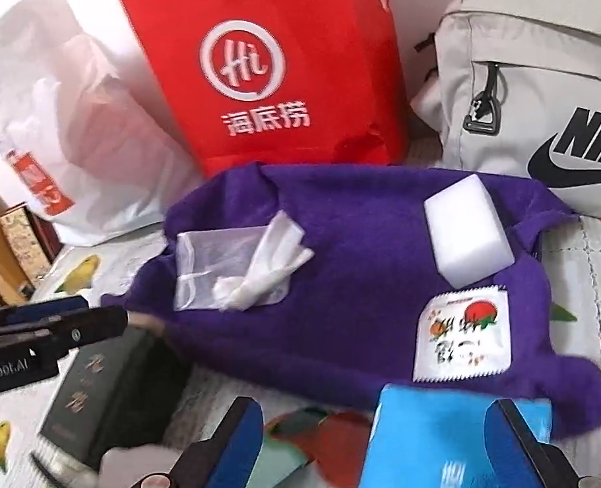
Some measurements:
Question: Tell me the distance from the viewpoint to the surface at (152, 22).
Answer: 0.344 meters

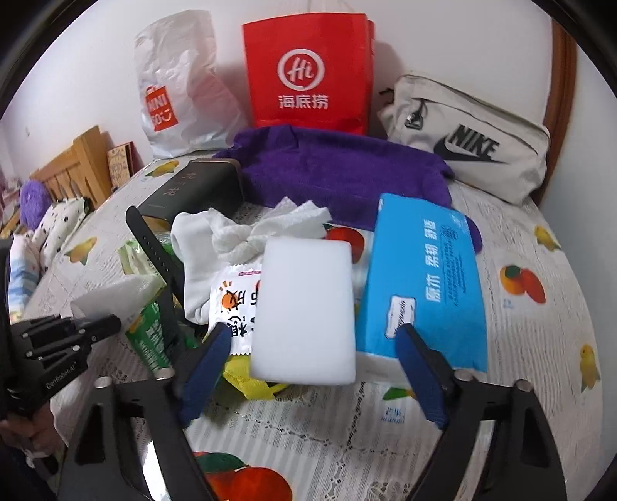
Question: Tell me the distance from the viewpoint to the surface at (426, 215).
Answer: 0.183 meters

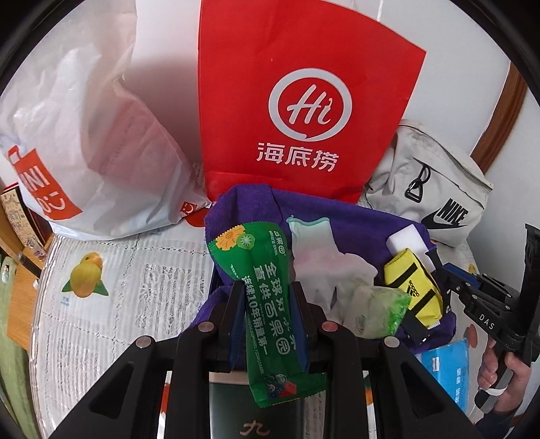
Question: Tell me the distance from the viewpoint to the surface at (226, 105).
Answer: 0.175 meters

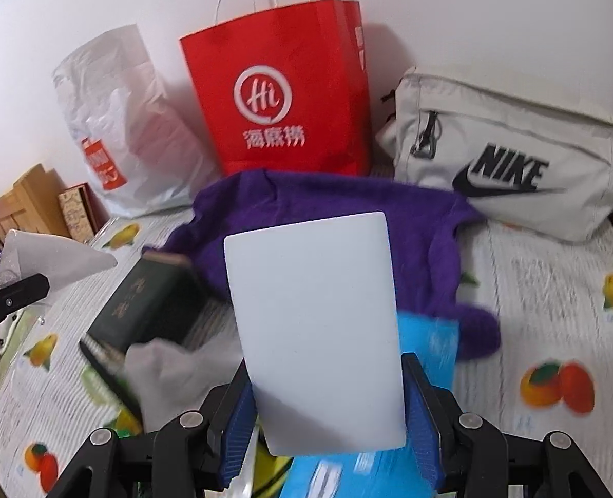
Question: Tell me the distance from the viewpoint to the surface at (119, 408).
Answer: 0.255 meters

